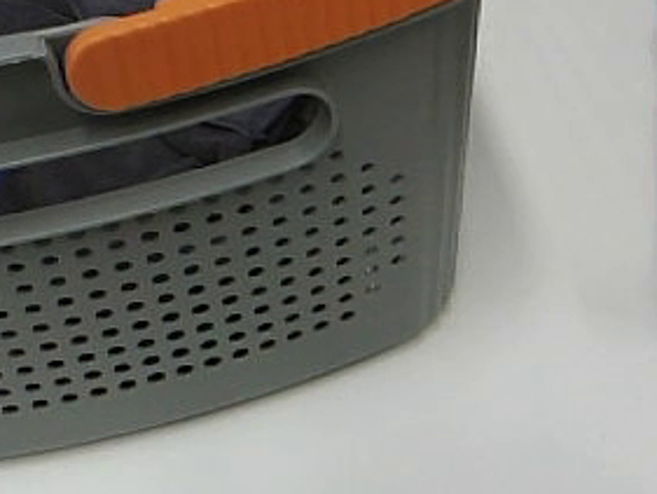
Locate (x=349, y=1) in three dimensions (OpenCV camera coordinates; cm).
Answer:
(0.5, -6.4, 30.1)

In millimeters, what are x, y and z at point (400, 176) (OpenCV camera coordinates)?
(23, -23, 374)

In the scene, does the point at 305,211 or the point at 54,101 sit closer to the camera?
the point at 54,101

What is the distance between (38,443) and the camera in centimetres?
41.5

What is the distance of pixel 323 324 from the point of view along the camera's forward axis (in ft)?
1.357

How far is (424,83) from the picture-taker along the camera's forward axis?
1.140ft

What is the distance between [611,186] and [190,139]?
18.4 cm

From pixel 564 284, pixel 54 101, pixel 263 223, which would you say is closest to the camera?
pixel 54 101

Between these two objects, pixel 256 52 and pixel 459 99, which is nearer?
pixel 256 52

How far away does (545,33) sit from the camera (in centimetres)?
57.7

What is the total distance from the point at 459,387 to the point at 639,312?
8.0 centimetres

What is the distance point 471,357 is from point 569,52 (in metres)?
0.192

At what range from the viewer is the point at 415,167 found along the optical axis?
373 millimetres

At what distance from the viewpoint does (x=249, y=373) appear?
418 mm

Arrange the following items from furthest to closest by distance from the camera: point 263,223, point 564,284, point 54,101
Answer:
1. point 564,284
2. point 263,223
3. point 54,101

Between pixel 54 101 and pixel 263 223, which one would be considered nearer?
pixel 54 101

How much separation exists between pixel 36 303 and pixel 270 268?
0.075 meters

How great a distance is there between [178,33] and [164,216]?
7.2 centimetres

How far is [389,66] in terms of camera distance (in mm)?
334

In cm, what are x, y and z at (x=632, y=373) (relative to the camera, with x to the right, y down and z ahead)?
(11.4, 4.8, 43.6)

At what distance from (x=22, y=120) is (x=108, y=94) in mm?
26

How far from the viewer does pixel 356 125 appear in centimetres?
34.5

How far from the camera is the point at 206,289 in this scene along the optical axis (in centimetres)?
37.5
